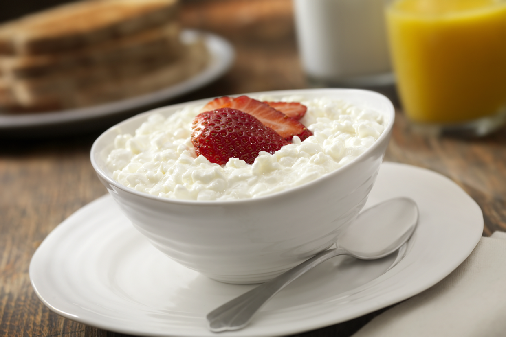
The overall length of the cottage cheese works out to 12 centimeters.
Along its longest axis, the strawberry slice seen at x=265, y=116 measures 5 centimeters.
